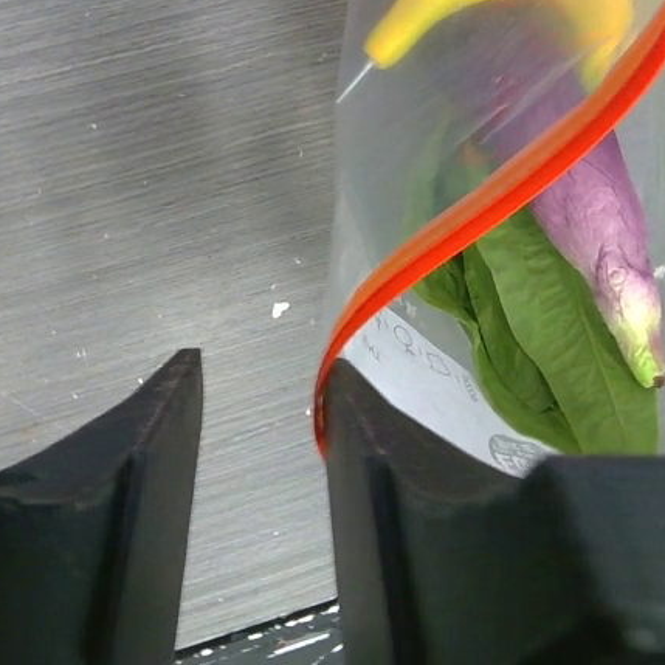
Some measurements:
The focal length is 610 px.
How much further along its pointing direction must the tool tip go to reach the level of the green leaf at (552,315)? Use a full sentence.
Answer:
The gripper's remaining advance to be level with the green leaf at (552,315) is 4.5 cm.
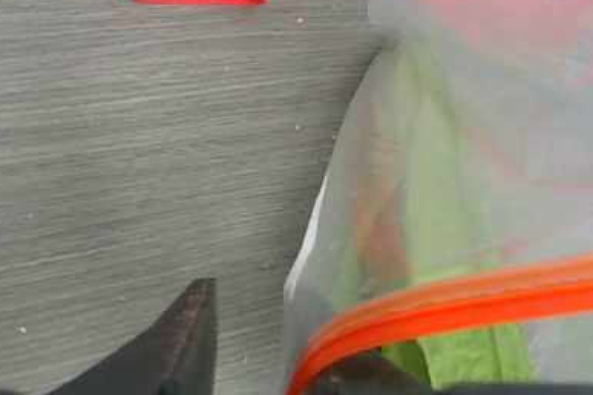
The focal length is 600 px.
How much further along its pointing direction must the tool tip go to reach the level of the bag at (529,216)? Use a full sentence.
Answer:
The gripper's remaining advance to be level with the bag at (529,216) is 13.7 cm.
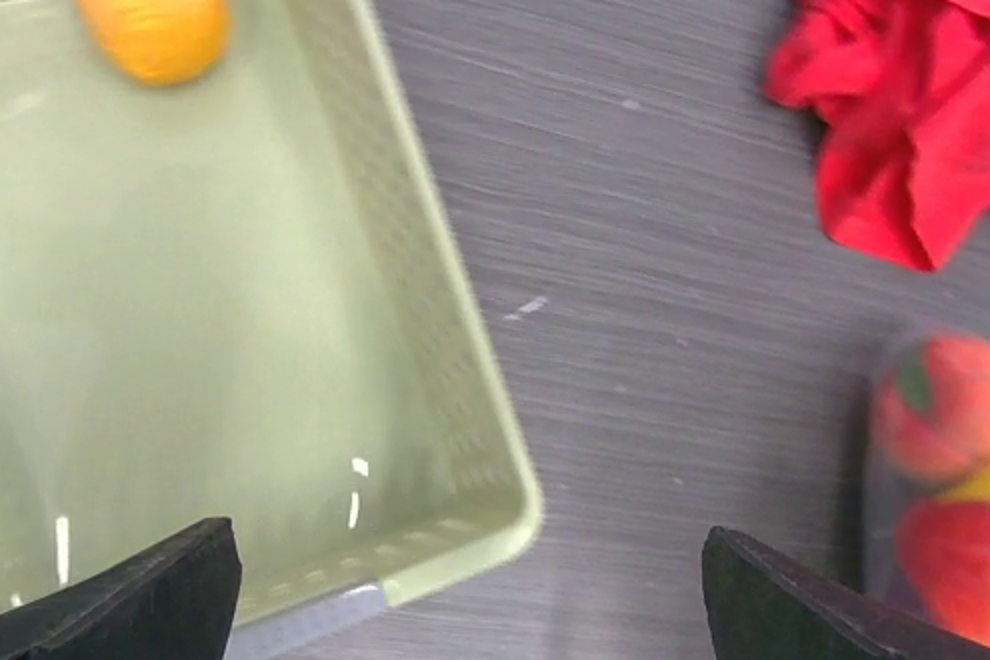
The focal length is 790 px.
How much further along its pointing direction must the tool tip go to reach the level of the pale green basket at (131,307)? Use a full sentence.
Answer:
The gripper's remaining advance to be level with the pale green basket at (131,307) is 17.1 cm.
